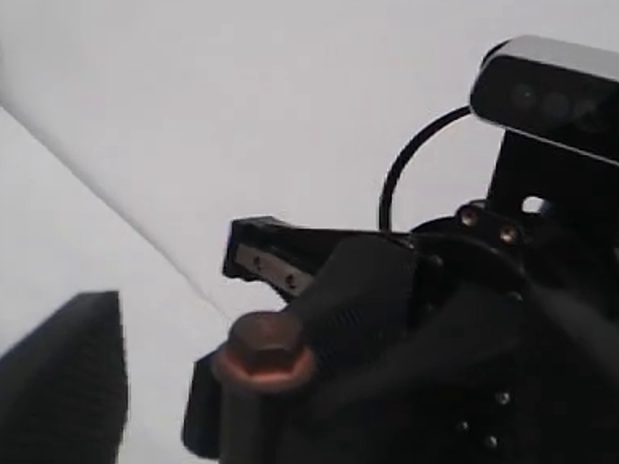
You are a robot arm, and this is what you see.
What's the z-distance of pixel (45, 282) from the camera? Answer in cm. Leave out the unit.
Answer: 66.5
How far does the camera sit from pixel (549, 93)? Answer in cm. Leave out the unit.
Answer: 20.7
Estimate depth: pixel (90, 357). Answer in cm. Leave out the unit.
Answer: 9.8
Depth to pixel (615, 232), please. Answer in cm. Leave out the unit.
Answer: 22.2
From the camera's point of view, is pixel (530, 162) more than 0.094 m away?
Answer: yep
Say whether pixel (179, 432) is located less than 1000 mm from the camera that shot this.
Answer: yep
